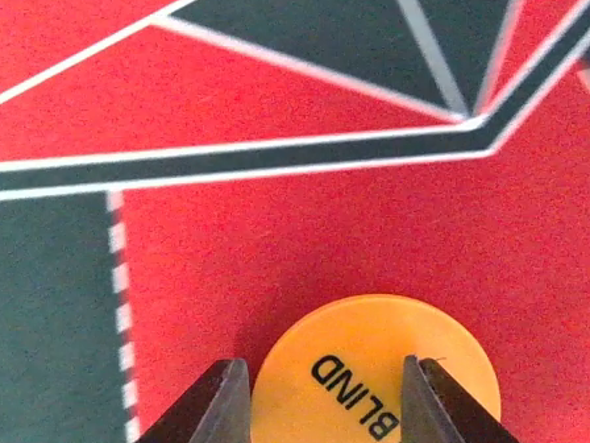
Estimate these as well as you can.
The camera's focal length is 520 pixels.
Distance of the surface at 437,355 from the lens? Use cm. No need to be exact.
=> 9 centimetres
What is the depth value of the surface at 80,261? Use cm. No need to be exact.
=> 9 centimetres
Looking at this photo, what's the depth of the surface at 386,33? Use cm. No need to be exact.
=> 9 centimetres
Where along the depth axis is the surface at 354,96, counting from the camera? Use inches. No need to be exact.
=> 4 inches
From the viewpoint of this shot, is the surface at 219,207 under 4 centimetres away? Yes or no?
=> No
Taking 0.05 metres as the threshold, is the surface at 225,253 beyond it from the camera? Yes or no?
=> Yes
